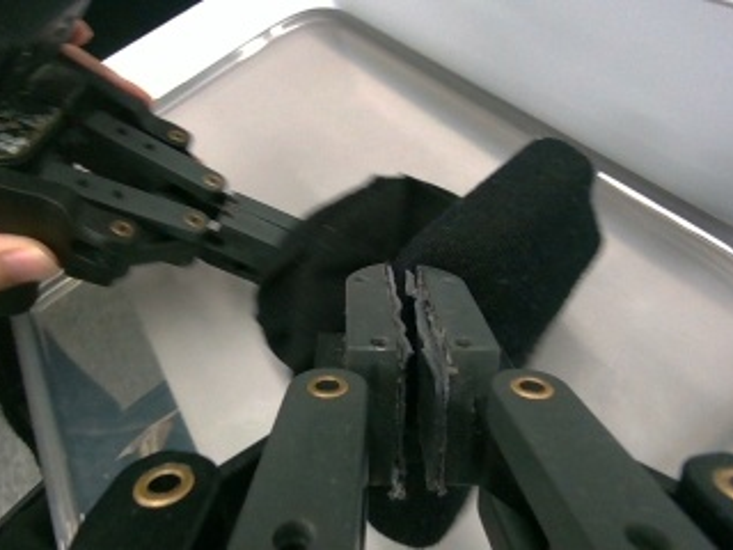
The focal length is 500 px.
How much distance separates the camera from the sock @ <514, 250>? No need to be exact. around 12cm
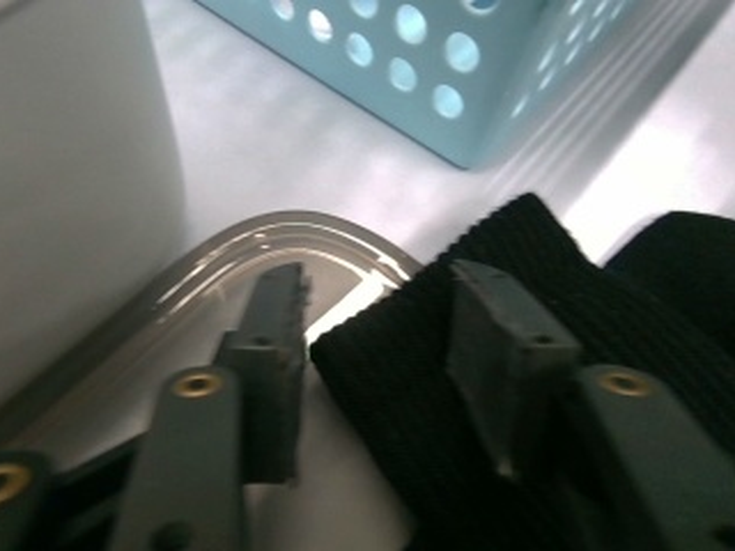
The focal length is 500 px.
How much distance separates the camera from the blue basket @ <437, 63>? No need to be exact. around 13cm
